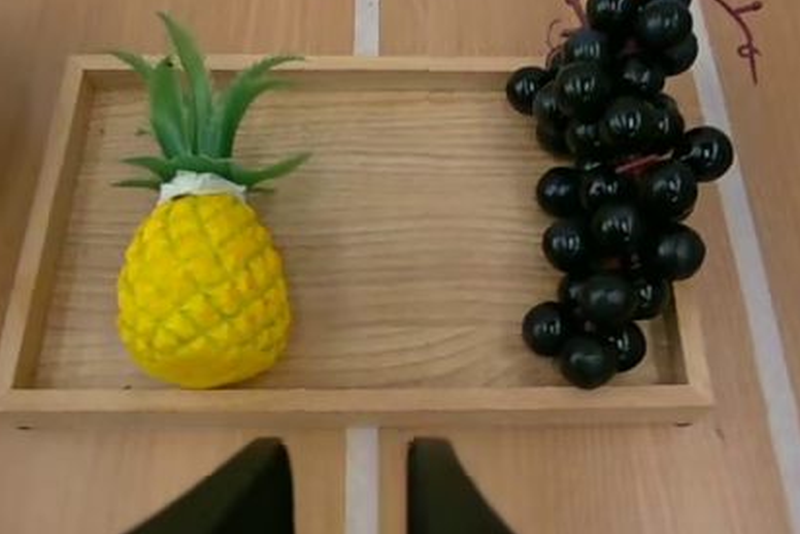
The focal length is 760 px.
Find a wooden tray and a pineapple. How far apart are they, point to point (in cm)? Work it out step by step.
Wooden tray: at (410, 224), depth ≈ 31.9 cm
Pineapple: at (202, 286), depth ≈ 24.3 cm
Difference in the image plane ≈ 6.9 cm
Depth difference = 31.9 − 24.3 = 7.6 cm
Straight-line distance = √(difference in the image plane² + depth difference²) = √(6.9² + 7.6²) = 10.3 cm
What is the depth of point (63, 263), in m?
0.308
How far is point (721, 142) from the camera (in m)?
0.276
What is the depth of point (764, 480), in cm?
28.6
